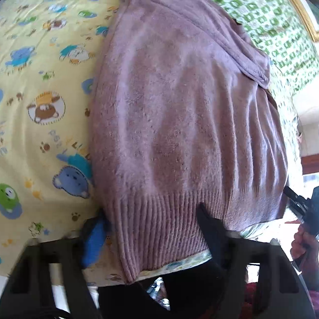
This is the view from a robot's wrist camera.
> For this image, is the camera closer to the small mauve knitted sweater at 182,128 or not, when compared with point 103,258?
no
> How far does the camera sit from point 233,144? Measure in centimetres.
18.4 cm
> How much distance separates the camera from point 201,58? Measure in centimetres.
19.5 cm
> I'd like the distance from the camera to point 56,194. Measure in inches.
3.6 in
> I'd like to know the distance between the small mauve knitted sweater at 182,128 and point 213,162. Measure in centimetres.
5.0 cm
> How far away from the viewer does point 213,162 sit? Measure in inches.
6.2 in
